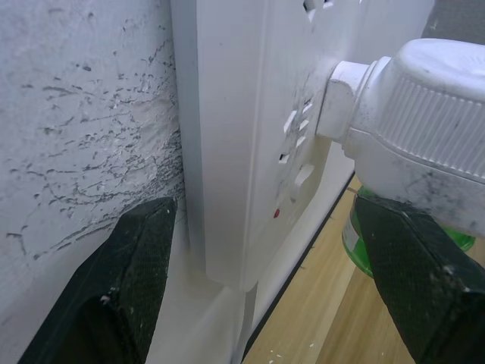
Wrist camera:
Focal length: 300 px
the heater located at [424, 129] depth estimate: 78 millimeters
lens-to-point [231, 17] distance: 63 millimeters
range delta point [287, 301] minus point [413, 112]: 228 millimeters
